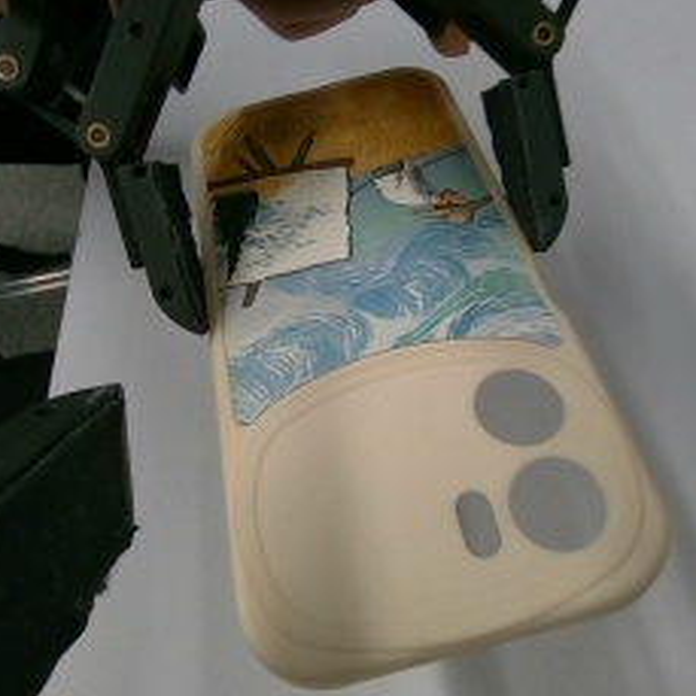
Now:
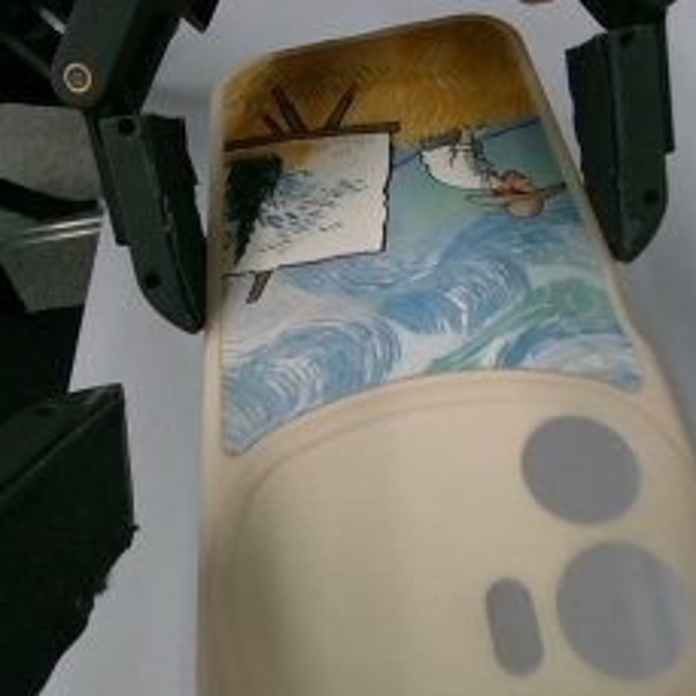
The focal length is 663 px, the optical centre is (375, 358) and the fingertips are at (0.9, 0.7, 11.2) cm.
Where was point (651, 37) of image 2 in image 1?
[543, 80]
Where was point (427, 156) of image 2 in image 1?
[378, 183]
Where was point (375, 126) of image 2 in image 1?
[333, 161]
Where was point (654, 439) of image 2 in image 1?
[574, 381]
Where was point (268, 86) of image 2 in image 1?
[240, 135]
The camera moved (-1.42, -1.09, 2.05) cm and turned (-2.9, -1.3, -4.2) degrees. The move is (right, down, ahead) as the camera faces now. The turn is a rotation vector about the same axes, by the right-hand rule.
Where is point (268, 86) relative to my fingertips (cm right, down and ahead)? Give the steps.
Same point in image 1: (240, 135)
Lens distortion: small
Corrected for the turn = (240, 135) rotated by (2.9, 1.3, 4.2) degrees = (271, 89)
Shift in x = 271 − 268 = 3 px, too small to triangulate
Estimated depth ≈ 16.2 cm
Right of the camera = (x − centre x) × depth ÷ focal length = (268 − 375) × 16.2 ÷ 663 = -2.6 cm
Down from the camera = (y − centre y) × depth ÷ focal length = (86 − 358) × 16.2 ÷ 663 = -6.6 cm
From the fingertips = (right, down, depth) − fingertips = (-2.6, -6.6, 16.2) − (0.9, 0.7, 11.2) = (-3.5, -7.3, 5.0) cm
Between the fingers? no
